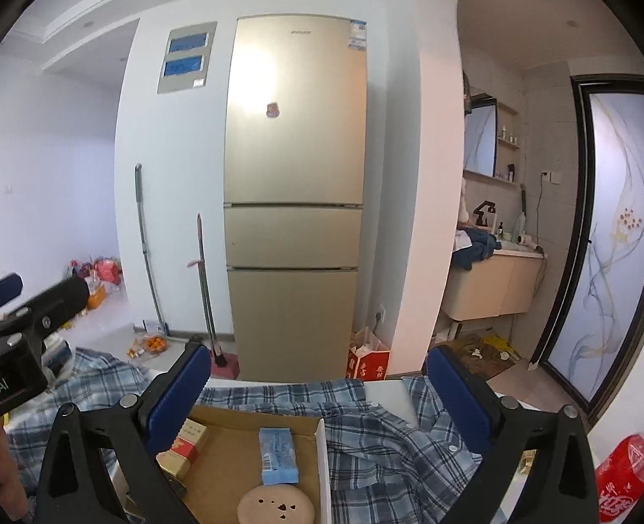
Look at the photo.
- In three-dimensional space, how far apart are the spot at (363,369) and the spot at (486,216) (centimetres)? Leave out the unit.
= 125
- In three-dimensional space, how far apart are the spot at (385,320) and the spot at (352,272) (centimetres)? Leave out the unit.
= 50
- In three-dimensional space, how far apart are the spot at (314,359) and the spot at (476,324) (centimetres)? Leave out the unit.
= 148
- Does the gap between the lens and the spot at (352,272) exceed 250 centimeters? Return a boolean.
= False
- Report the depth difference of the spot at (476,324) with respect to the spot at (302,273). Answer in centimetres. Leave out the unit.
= 82
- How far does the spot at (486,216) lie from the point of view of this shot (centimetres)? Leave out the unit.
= 147
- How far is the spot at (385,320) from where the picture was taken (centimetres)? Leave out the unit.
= 138
